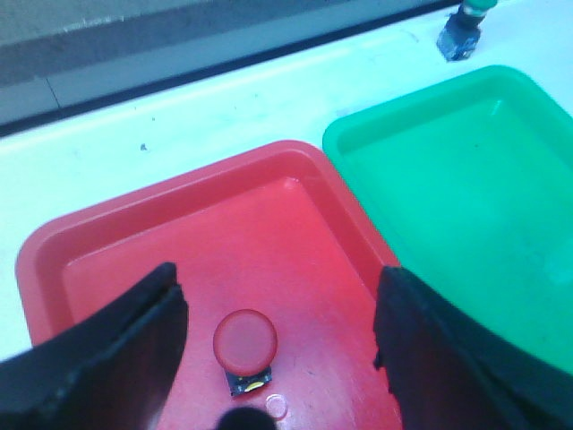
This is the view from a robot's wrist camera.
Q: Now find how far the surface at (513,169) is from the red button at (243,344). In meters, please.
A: Roughly 0.341 m in a straight line.
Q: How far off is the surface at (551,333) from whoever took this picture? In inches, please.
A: The surface at (551,333) sits about 14.3 in away.
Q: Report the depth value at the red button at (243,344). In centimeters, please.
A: Its depth is about 25.9 cm.
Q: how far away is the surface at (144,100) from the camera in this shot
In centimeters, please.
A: 45.4 cm, roughly.
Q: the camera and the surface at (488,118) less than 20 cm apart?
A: No
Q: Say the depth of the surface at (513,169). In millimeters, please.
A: Close to 452 mm.
